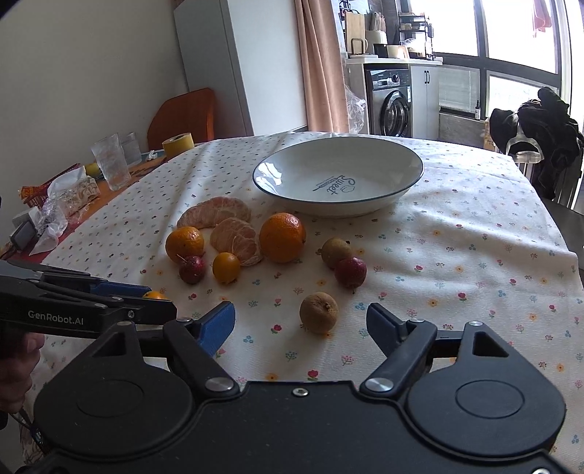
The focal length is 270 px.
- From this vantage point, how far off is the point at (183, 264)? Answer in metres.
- Around 0.232m
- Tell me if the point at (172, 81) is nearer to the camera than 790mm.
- No
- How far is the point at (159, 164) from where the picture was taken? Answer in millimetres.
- Around 622mm
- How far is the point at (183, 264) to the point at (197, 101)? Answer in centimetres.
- Around 118.4cm
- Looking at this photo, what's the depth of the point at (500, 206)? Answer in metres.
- Around 0.261m
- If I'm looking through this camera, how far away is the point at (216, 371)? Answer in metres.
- Around 0.061m
